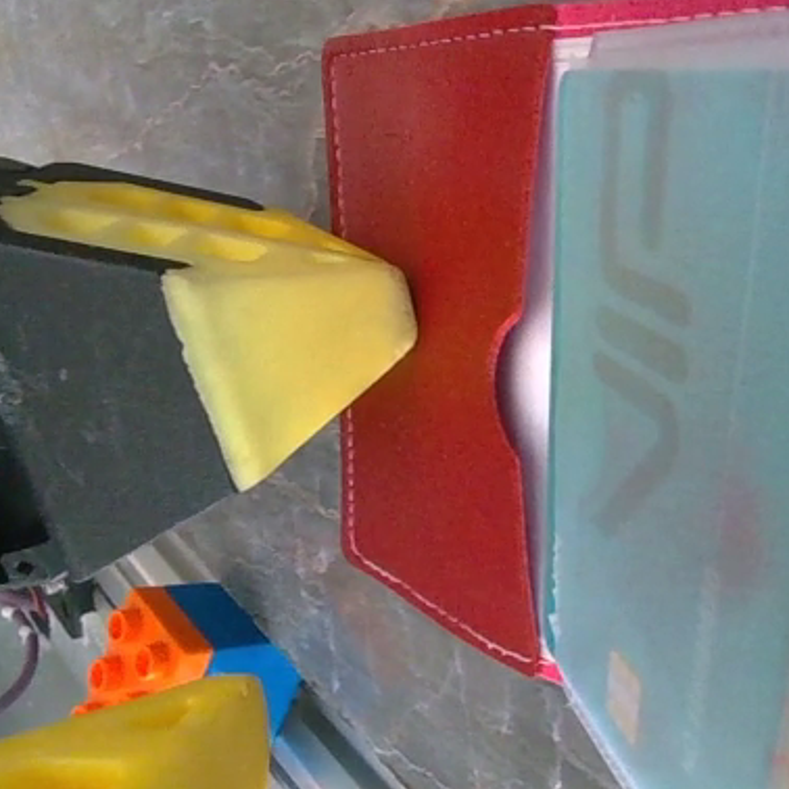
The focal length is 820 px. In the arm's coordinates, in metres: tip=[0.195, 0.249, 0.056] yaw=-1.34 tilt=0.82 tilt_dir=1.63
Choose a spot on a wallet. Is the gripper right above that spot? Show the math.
Wallet: pixel (685, 278)
Going straight down, the gripper lands at: (701, 584)
Gap right in the image: about 0.010 m
Gap up in the image: about 0.049 m
Image right, in the arm's axes = (cos(yaw), sin(yaw)) = (cos(-1.34), sin(-1.34)) = (0.229, -0.973)
Image up, in the arm's axes = (-sin(yaw), cos(yaw)) = (0.973, 0.229)
Move = gap right * image right + gap up * image up = 0.010 * (0.229, -0.973) + 0.049 * (0.973, 0.229) = (0.050, 0.001) m
Goal = tip + move = (0.195, 0.249) + (0.050, 0.001) = (0.245, 0.250) m
Distance to move = sqrt(0.050^2 + 0.001^2) = 0.050 m
Lined up (within 0.02 m)? 0.050 >= 0.02, so no
